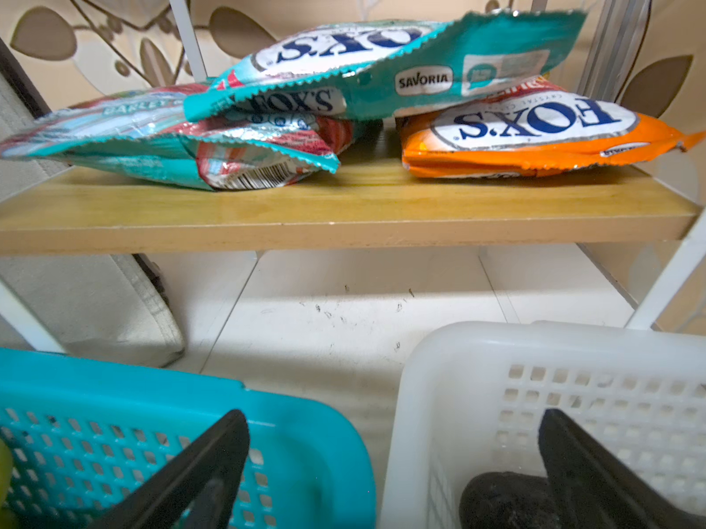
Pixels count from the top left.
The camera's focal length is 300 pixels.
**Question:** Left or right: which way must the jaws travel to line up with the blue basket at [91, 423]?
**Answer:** left

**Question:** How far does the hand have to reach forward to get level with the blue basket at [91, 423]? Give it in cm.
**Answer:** approx. 2.3 centimetres

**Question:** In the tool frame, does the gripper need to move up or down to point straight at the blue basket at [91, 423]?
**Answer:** down

